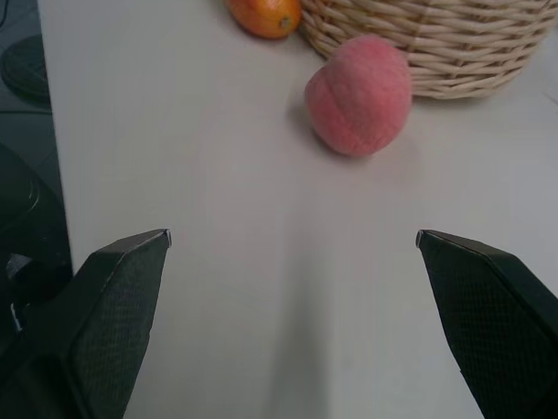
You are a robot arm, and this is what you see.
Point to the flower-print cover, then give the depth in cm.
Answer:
not found
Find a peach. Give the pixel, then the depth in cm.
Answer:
359,96, 19 centimetres
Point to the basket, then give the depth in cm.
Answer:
439,34, 22 centimetres
